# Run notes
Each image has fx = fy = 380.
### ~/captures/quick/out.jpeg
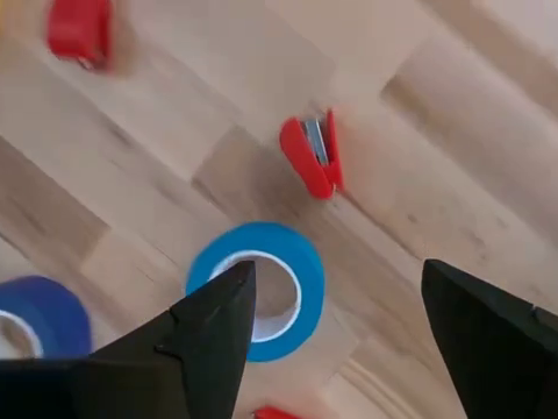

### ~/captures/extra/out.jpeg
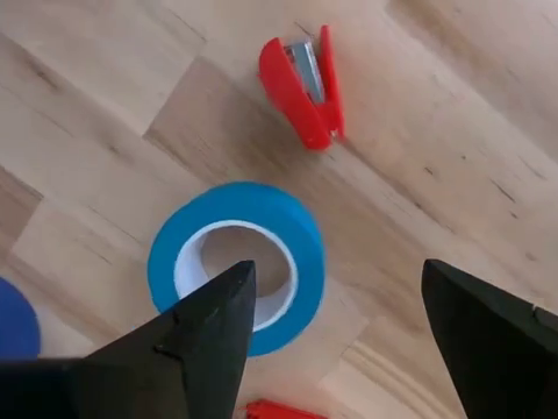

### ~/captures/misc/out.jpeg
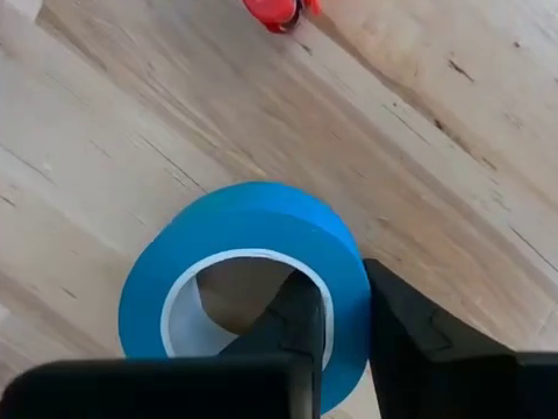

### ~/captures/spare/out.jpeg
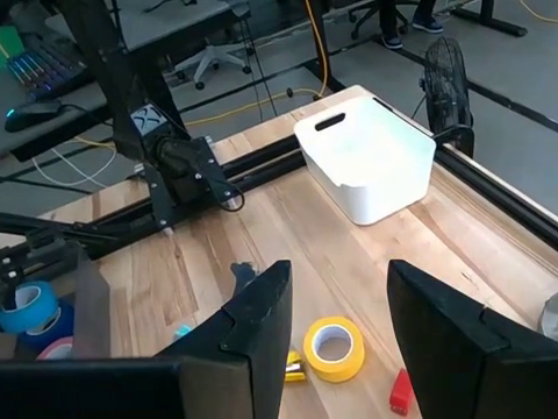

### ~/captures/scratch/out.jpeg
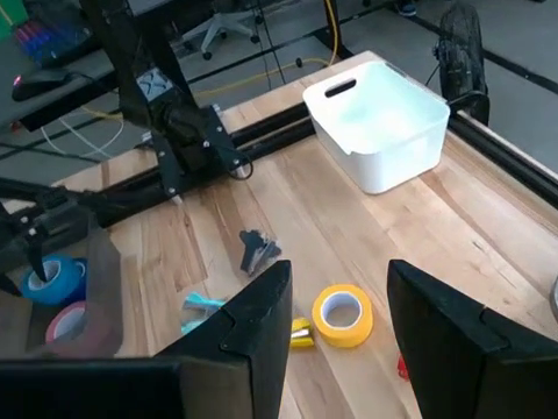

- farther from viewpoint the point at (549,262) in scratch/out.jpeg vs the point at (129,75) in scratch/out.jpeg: The point at (129,75) in scratch/out.jpeg.
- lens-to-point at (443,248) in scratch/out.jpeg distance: 41.8 cm.
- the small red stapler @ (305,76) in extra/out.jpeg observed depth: 12.8 cm.
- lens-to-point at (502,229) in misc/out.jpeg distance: 9.6 cm.
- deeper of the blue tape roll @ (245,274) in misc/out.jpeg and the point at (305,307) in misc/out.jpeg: The blue tape roll @ (245,274) in misc/out.jpeg.
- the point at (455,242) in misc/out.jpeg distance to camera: 9.9 cm.
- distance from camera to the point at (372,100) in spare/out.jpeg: 58.7 cm.
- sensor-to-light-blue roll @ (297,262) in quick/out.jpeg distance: 16.2 cm.
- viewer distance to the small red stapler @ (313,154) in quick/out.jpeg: 16.3 cm.
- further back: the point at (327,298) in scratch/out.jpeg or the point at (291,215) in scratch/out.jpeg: The point at (291,215) in scratch/out.jpeg.
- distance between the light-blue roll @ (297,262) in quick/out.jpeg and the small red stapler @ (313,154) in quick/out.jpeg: 4.7 cm.
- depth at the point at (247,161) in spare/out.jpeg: 65.3 cm.
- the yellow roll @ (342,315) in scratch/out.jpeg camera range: 39.4 cm.
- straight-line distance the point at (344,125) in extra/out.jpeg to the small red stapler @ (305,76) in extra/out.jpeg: 2.3 cm.
